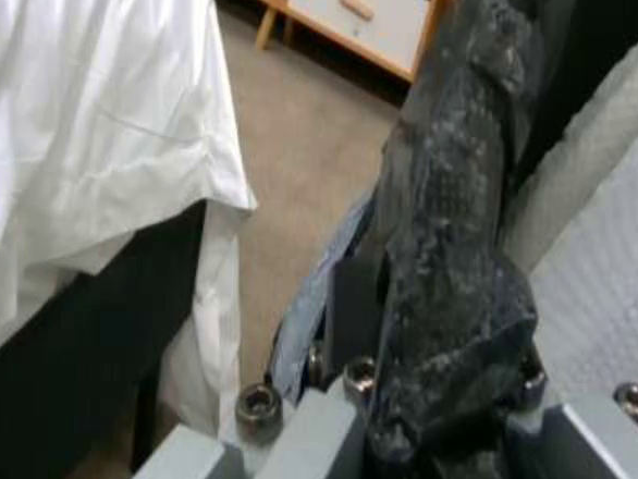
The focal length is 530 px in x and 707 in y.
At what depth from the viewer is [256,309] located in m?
0.984

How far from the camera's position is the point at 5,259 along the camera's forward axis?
300 millimetres

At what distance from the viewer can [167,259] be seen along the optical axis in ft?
1.774

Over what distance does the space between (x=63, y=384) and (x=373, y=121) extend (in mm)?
1426

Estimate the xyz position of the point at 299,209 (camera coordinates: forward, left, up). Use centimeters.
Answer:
(125.7, 3.9, 5.3)

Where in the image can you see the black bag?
[454,219]

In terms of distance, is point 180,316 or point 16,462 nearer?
point 16,462

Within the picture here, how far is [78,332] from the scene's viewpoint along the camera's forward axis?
43.2 centimetres

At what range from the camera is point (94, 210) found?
0.380 metres

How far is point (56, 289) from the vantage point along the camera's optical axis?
0.386 metres

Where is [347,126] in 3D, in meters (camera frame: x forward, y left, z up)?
(1.667, -0.097, 0.265)

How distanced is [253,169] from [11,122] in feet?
3.346

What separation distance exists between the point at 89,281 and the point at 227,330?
0.914ft

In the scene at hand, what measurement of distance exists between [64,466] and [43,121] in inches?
10.25

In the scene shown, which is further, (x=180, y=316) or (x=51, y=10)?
(x=180, y=316)

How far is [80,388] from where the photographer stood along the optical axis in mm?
459

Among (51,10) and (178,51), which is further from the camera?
(178,51)

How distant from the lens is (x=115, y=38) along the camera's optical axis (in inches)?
14.70
